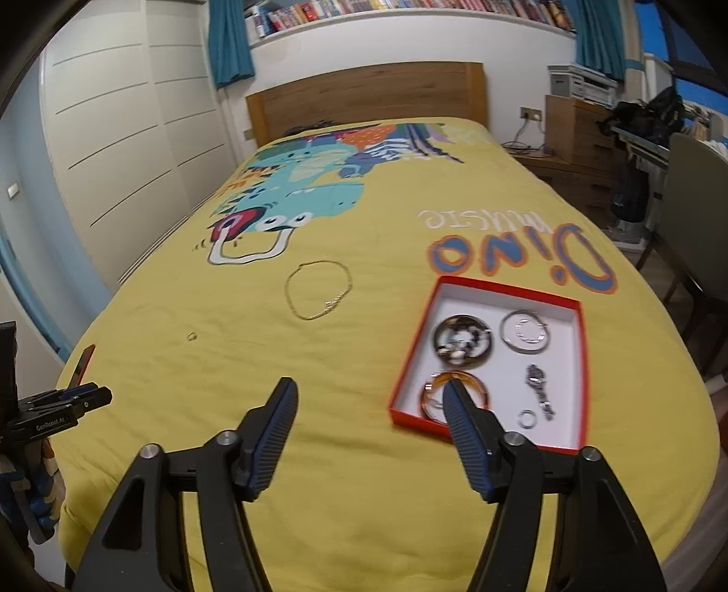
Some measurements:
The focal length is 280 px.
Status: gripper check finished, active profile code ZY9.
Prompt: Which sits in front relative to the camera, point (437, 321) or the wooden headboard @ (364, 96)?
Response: Point (437, 321)

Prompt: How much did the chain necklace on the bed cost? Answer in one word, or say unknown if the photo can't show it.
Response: Unknown

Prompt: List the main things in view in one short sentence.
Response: There is a bed, a box of jewellery, a chain, a small ring, a wardrobe, a shelf of books, curtains, a chair and robot grippers.

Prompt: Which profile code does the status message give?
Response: Profile code ZY9

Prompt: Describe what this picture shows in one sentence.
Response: Two black grippers reach toward a bed with a yellow dinosaur-print cover, where a shallow box of jewellery sits near a loose chain and a small ring.

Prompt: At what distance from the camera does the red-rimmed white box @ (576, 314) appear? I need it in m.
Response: 0.300 m

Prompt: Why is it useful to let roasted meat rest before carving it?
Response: Resting helps the meat hold on to its juices when it is cut.

